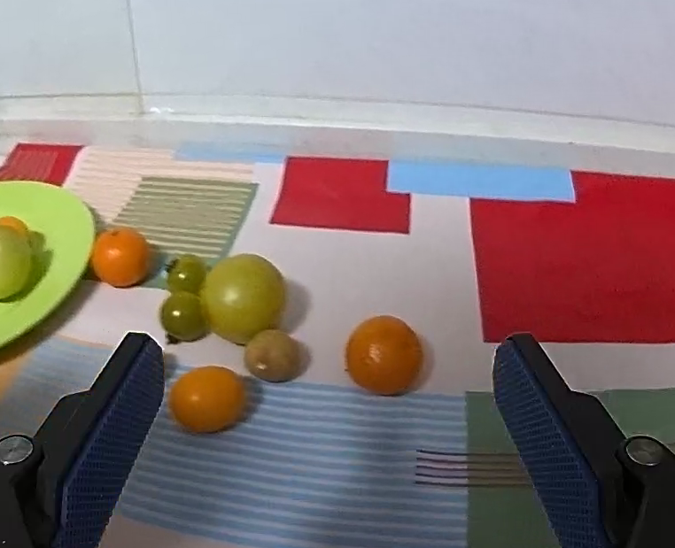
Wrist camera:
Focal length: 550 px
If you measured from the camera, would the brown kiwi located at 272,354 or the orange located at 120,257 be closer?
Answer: the brown kiwi
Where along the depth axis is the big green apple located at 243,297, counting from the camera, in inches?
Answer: around 11.4 in
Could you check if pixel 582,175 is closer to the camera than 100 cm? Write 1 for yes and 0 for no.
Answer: 1
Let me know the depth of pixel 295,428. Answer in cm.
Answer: around 26.9 cm
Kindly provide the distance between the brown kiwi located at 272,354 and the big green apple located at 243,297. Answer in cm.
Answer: around 3.5 cm
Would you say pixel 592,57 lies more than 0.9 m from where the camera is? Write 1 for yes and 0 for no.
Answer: 0
